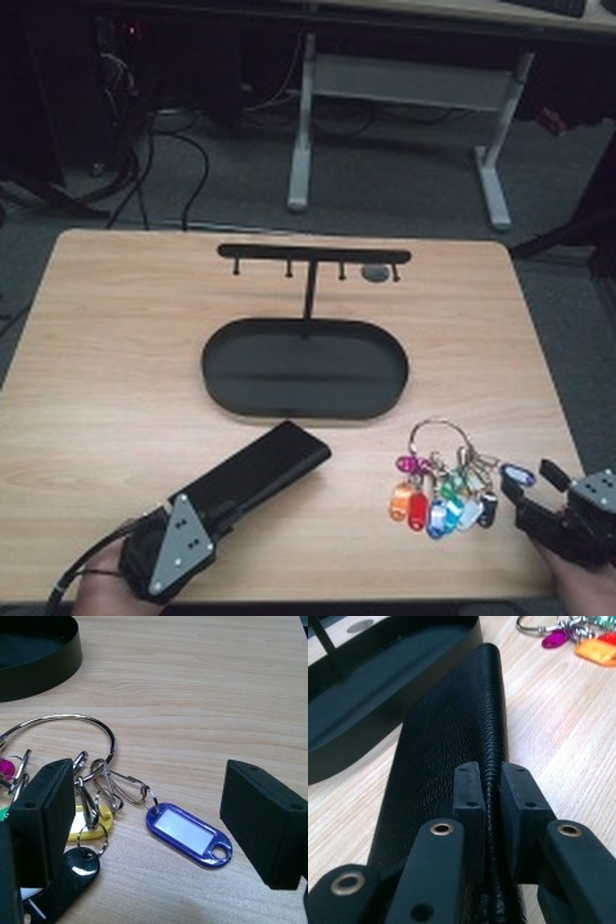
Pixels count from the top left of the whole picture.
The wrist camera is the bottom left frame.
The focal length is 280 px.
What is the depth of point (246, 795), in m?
0.086
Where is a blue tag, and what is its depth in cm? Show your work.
Position in the image: (187, 834)
Endpoints: (148, 810), (230, 860)
Size in the image = √((230 − 148)² + (860 − 810)²) = 96 px
Real size ≈ 4.8 cm
Distance = focal length × real size ÷ size in the image = 280 × 4.8 ÷ 96 = 14.0 cm
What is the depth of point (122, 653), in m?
0.306
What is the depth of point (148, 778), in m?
0.178
